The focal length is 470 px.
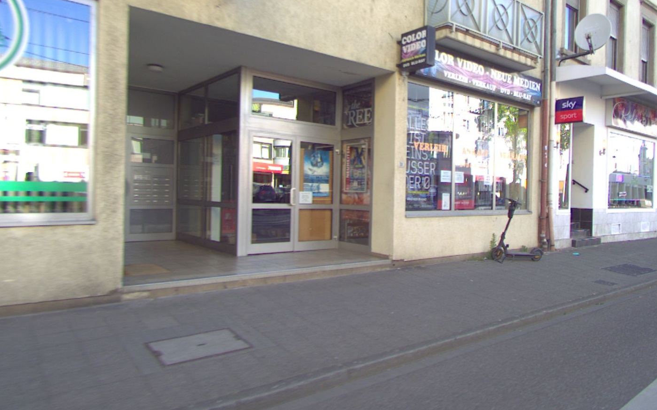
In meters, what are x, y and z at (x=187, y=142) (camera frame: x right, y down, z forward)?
(-2.93, -1.26, 9.90)

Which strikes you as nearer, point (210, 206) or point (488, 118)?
point (210, 206)

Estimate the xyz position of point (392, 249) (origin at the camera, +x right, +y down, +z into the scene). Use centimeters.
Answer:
(108, 72, 780)

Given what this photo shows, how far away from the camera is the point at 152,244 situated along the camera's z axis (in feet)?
29.6

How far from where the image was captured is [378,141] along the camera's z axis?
26.5 feet

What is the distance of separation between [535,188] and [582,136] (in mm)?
3355

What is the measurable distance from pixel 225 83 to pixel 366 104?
2.80m

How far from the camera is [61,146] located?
5.30m

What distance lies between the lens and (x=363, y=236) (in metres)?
9.34

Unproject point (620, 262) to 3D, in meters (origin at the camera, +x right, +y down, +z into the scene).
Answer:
(6.17, 1.17, 9.66)

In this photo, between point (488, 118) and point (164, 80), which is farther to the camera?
point (488, 118)

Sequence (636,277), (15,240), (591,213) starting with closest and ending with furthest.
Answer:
(15,240) < (636,277) < (591,213)

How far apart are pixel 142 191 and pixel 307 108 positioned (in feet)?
13.7

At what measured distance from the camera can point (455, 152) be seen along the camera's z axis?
368 inches

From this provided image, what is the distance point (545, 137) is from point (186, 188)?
7987 mm

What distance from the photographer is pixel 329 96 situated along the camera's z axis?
9.89 metres

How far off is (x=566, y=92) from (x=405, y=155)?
209 inches

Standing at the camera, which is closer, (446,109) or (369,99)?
(369,99)

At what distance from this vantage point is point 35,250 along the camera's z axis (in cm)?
483

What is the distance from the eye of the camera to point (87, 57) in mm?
5087

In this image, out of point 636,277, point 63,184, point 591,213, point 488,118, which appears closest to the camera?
point 63,184

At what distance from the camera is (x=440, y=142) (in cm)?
906

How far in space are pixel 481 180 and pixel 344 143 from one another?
3155 mm
